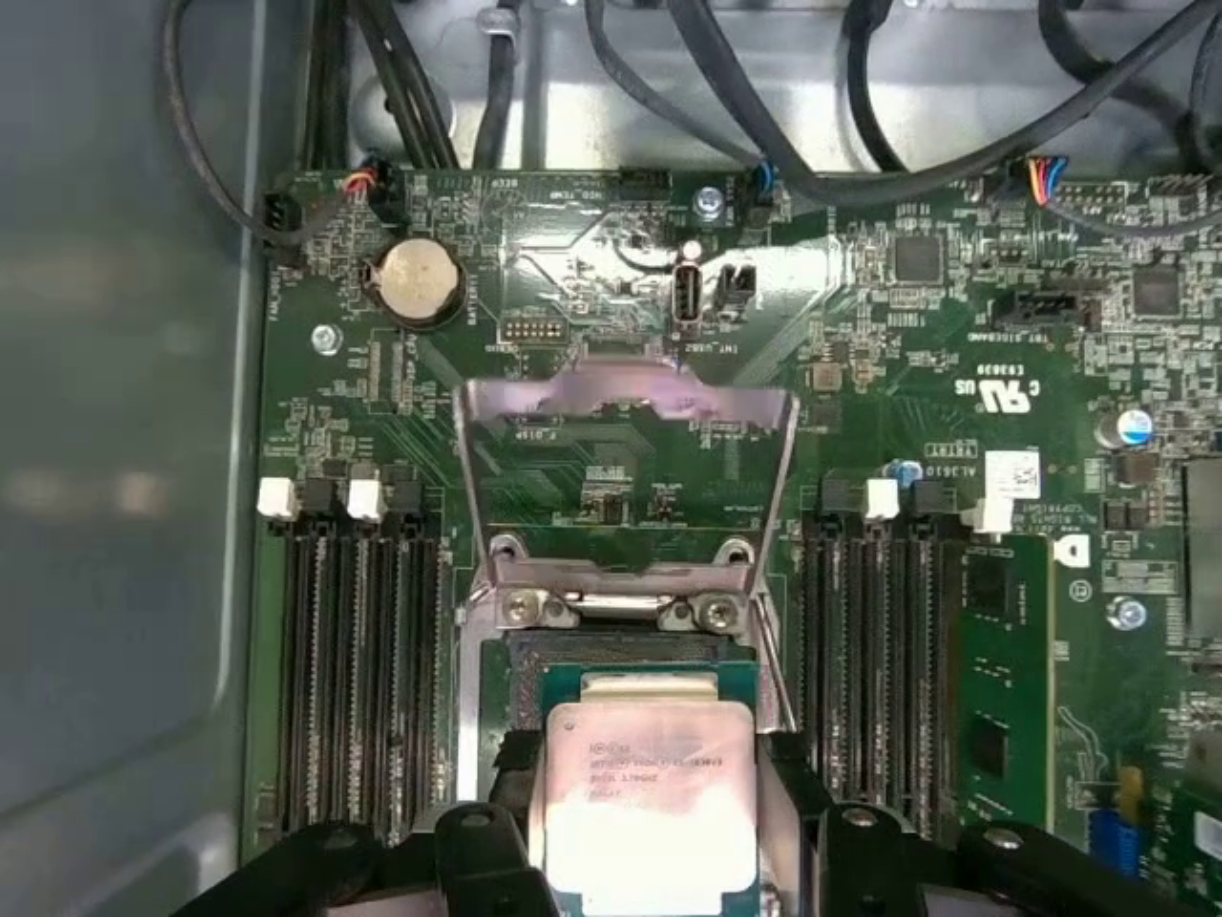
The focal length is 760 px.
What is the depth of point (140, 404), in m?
0.146
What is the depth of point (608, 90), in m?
0.205
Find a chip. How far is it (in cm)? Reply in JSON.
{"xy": [1156, 285], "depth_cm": 18.3}
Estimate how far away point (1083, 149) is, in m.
0.197
